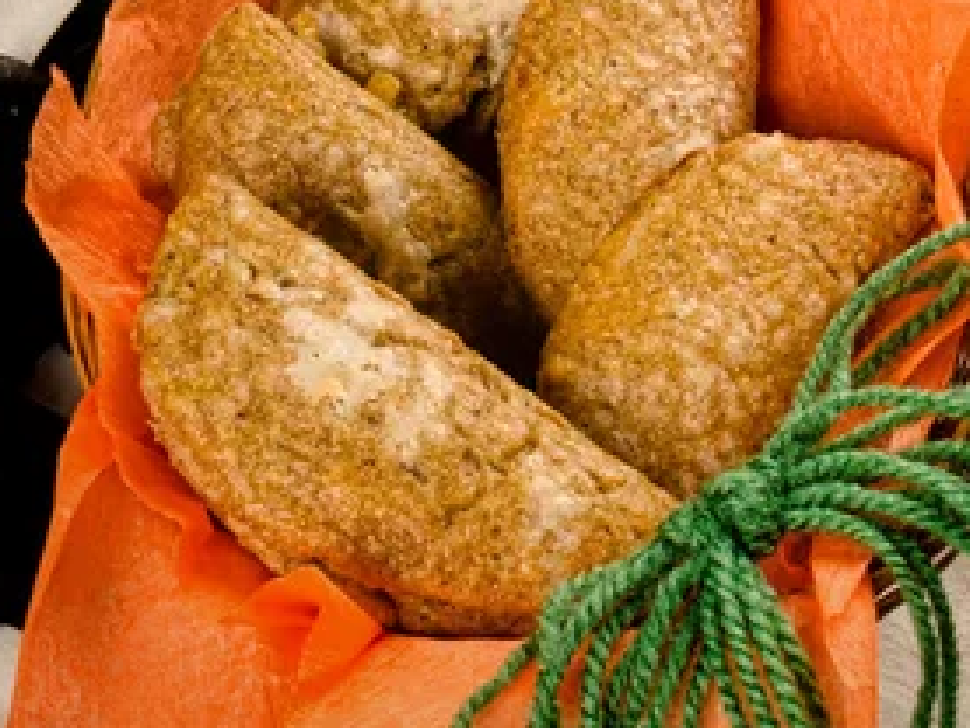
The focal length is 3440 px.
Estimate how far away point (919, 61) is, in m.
0.755
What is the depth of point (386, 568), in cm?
69.7
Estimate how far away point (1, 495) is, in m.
0.799
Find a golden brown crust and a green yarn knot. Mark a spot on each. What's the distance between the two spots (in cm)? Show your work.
Golden brown crust: at (369, 432), depth ≈ 69.7 cm
Green yarn knot: at (761, 666), depth ≈ 65.0 cm
Offset across the image ≈ 8.7 cm
Depth offset = 69.7 − 65.0 = 4.7 cm
Straight-line distance = √(offset across the image² + depth offset²) = √(8.7² + 4.7²) = 9.9 cm
